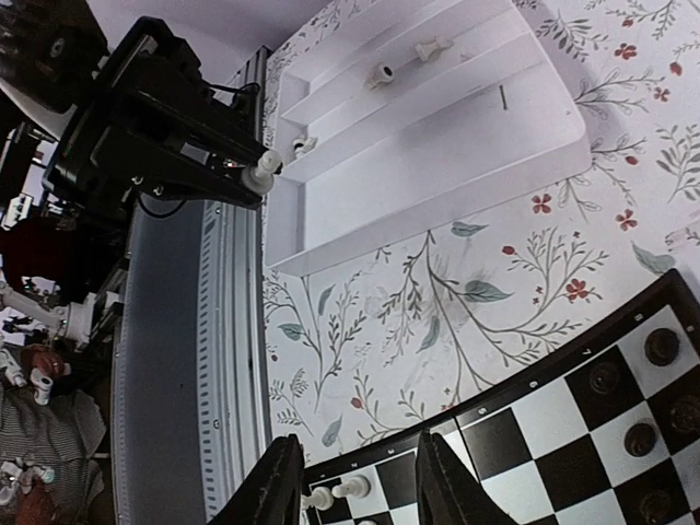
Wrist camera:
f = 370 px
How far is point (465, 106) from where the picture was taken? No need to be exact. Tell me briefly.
Along the camera's viewing axis, point (465, 106) is 10 inches out.
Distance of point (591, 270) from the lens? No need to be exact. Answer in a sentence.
From the viewpoint of this photo, point (591, 270) is 7 inches away.
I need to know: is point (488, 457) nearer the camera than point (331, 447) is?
yep
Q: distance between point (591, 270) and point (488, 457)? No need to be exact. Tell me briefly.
Straight-line distance, point (591, 270) to point (488, 457): 5 inches.
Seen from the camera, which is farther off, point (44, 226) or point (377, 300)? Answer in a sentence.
Of the two, point (44, 226) and point (377, 300), the farther is point (44, 226).
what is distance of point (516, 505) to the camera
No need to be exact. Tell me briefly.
The picture puts point (516, 505) at a depth of 6 inches.
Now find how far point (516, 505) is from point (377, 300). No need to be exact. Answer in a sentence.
A string stretched from point (377, 300) to point (516, 505) would measure 7 inches.
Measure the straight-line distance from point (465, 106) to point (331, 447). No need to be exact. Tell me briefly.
Point (465, 106) and point (331, 447) sit about 11 inches from each other.
